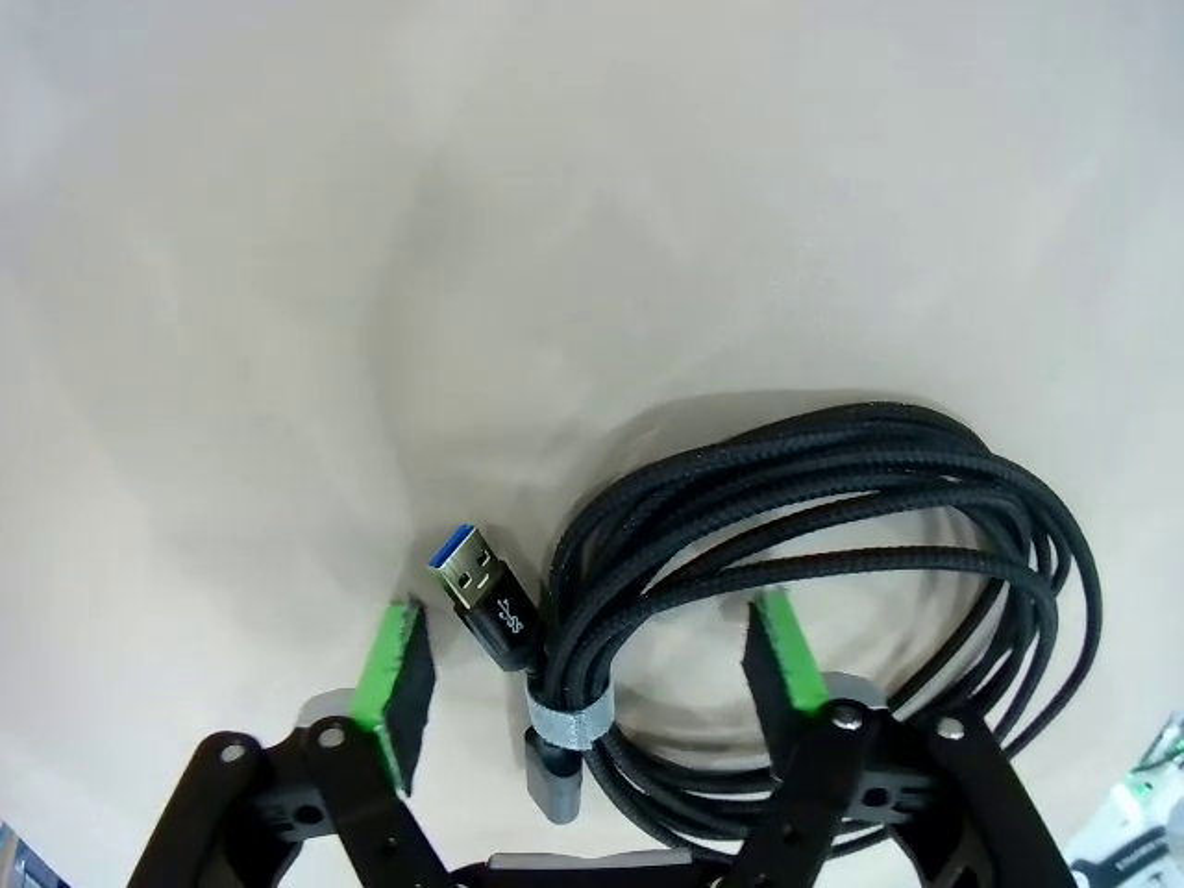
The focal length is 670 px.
1. how far away is the blue USB plug @ [483, 592] from the camera in this shot
(in millimetres)
130
2. What would you say the width of the blue USB plug @ [483, 592] is? (in millimetres)
13
